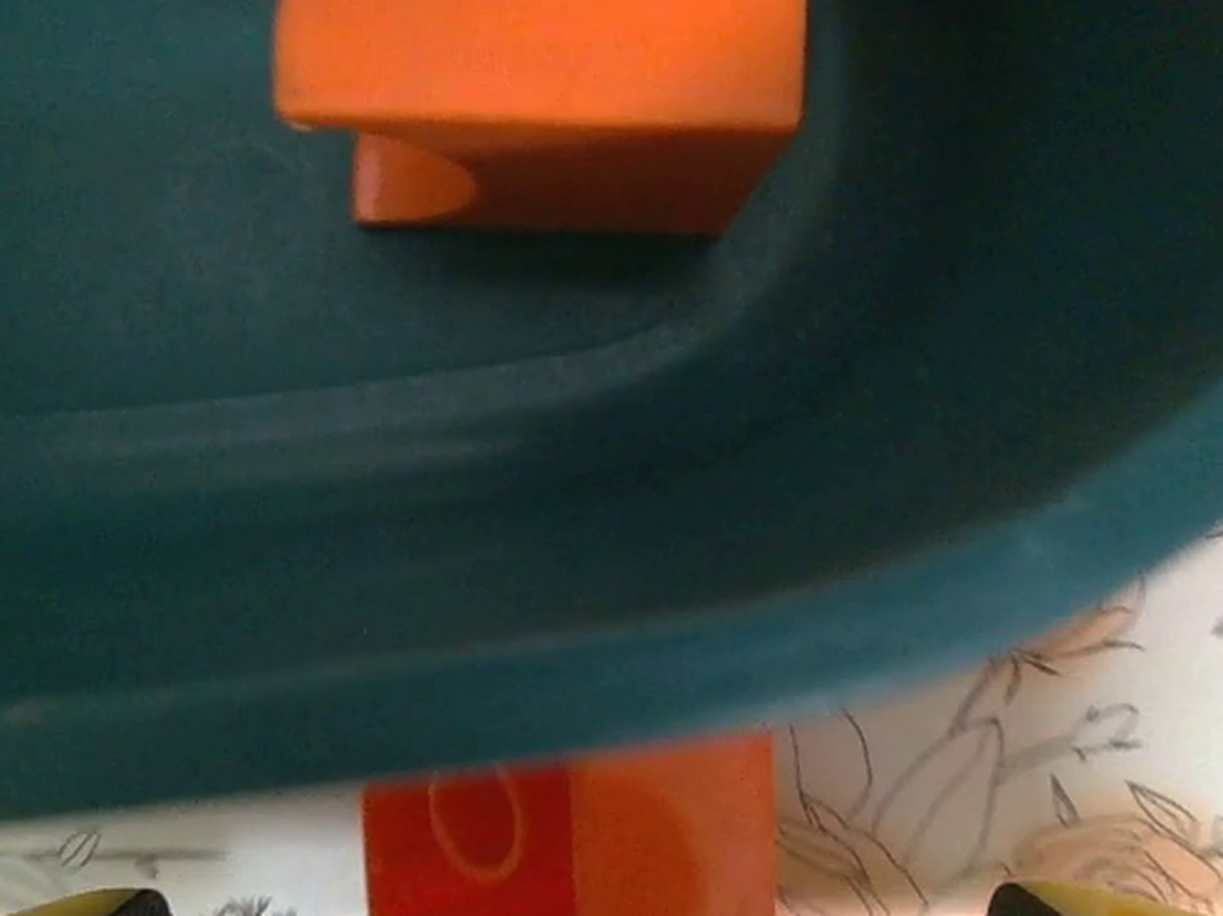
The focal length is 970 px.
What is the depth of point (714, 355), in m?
0.10
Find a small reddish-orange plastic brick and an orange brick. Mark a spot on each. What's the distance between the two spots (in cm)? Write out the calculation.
Small reddish-orange plastic brick: at (578, 877), depth ≈ 7.8 cm
Orange brick: at (540, 95), depth ≈ 7.0 cm
Gap in the image plane ≈ 5.9 cm
Depth gap = 7.8 - 7.0 = 0.8 cm
Total distance = sqrt(gap in the image plane^2 + depth gap^2) = sqrt(5.9^2 + 0.8^2) = 6.0 cm
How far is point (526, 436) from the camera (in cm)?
9.6
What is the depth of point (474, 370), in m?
0.10
